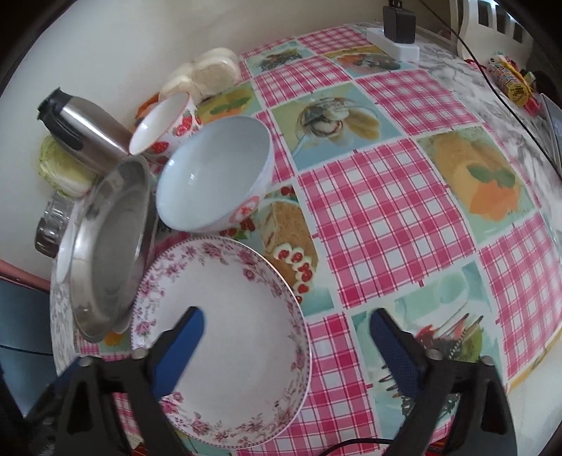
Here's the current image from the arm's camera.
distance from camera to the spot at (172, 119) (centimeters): 24.9
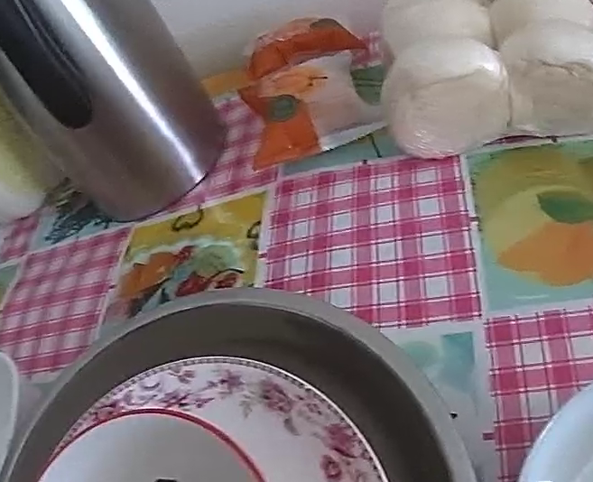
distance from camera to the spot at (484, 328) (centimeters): 26.2
